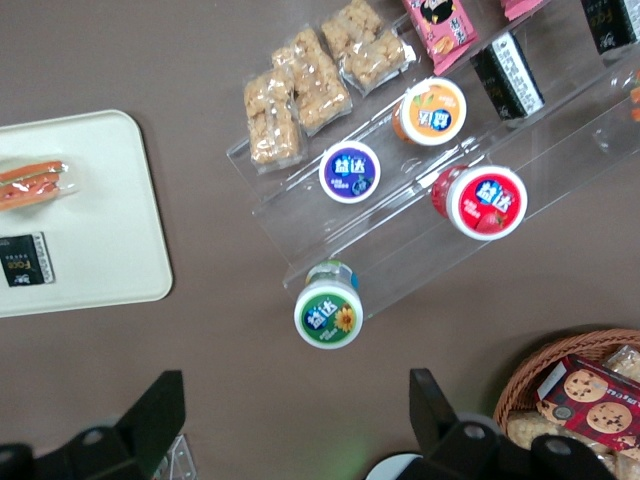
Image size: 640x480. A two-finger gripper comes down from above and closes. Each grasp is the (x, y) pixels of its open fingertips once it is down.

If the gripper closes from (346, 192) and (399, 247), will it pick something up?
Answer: No

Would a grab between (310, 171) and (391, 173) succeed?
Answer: Yes

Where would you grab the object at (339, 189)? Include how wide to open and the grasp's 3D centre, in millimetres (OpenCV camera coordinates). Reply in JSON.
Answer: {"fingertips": [[312, 177], [388, 165]], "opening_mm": 74, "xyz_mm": [24, -66, 368]}

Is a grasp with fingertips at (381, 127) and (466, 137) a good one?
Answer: No

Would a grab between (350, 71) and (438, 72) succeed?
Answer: No

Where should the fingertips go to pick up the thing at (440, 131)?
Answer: [[380, 113], [474, 113]]

